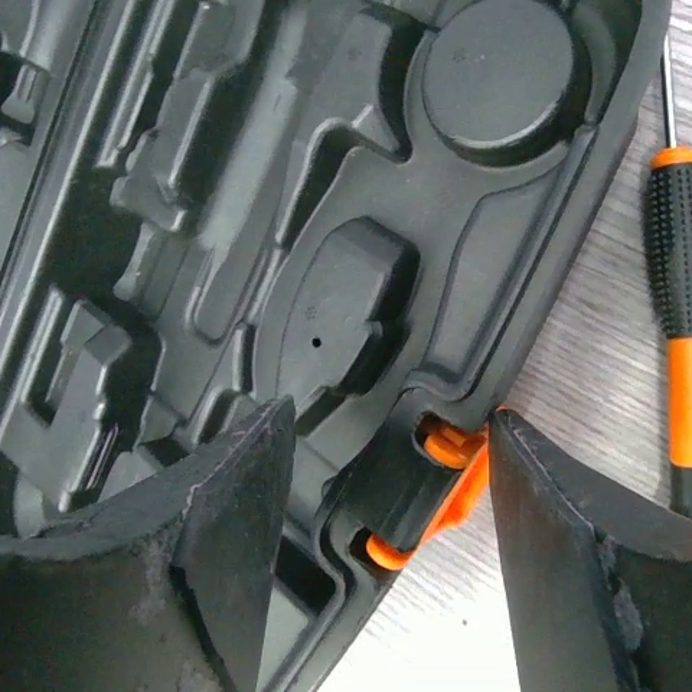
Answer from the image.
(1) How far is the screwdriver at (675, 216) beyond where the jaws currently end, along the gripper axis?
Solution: Close to 3.9 cm.
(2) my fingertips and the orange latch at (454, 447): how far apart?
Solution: The gap is 2.2 cm.
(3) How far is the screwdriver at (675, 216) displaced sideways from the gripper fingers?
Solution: Best guess: 7.0 cm to the right.
